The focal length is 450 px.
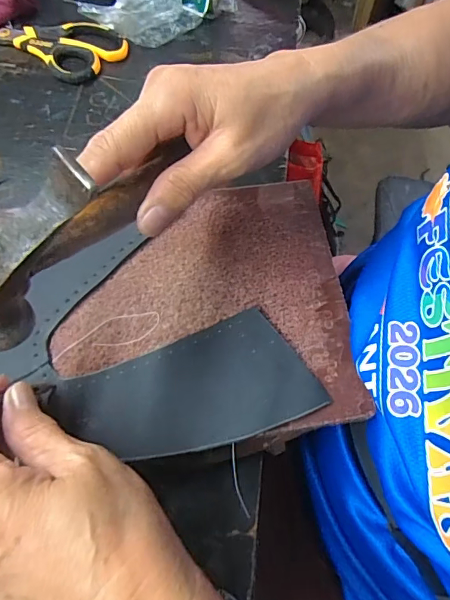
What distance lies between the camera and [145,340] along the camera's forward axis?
11.68 inches

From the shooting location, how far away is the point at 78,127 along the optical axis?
0.42 meters

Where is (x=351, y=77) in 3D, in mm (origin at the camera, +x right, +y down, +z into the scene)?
(75, -133, 244)

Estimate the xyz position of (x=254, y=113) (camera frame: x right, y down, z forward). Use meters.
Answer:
(0.015, -0.093, 0.211)

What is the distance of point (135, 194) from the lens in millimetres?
226

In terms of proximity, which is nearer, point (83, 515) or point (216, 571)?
point (83, 515)

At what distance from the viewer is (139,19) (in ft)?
1.35

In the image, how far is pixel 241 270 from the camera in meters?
0.31

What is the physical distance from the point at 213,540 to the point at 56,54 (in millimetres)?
451

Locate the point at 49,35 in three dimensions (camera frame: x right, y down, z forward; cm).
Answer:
(-18.1, -27.9, 45.6)

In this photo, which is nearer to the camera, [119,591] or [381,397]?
[119,591]

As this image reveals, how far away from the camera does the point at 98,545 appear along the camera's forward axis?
19.4 centimetres

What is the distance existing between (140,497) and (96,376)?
9.1 cm

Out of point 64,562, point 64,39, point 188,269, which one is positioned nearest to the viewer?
point 64,562

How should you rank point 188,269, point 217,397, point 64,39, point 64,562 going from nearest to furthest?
point 64,562
point 217,397
point 188,269
point 64,39

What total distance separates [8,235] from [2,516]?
0.347 ft

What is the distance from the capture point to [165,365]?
28.4 cm

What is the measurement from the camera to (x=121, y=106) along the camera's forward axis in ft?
1.41

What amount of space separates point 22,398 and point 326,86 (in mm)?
227

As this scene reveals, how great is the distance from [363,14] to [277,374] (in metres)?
1.71

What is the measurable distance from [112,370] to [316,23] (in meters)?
1.76

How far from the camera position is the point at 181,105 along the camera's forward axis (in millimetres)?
204

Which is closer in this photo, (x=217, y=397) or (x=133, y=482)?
(x=133, y=482)
